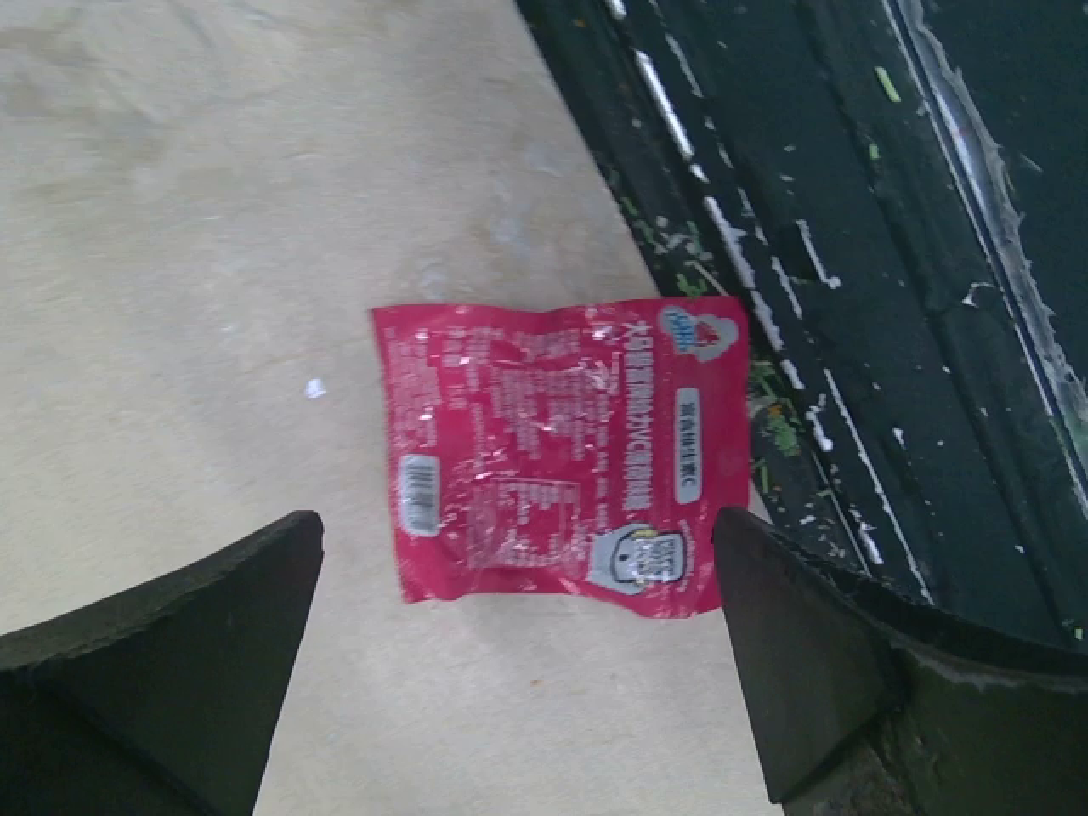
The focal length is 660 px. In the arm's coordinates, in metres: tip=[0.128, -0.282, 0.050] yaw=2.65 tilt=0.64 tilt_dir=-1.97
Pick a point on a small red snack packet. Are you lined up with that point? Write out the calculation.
Small red snack packet: pixel (568, 442)
Where the gripper would land if it went straight down: (528, 483)
Offset right in the picture ≈ 0.011 m
Offset up in the picture ≈ 0.011 m
Picture right, in the arm's axes = (cos(yaw), sin(yaw)) = (cos(2.65), sin(2.65)) = (-0.882, 0.472)
Picture up, in the arm's axes = (-sin(yaw), cos(yaw)) = (-0.472, -0.882)
Move = offset right × picture right + offset up × picture up = 0.011 × (-0.882, 0.472) + 0.011 × (-0.472, -0.882) = (-0.015, -0.005) m
New position = tip + move = (0.128, -0.282) + (-0.015, -0.005) = (0.113, -0.287) m
Length of the move = √((-0.015)² + (-0.005)²) = 0.016 m
Lined up (within 0.02 m)? 0.016 < 0.02, so yes
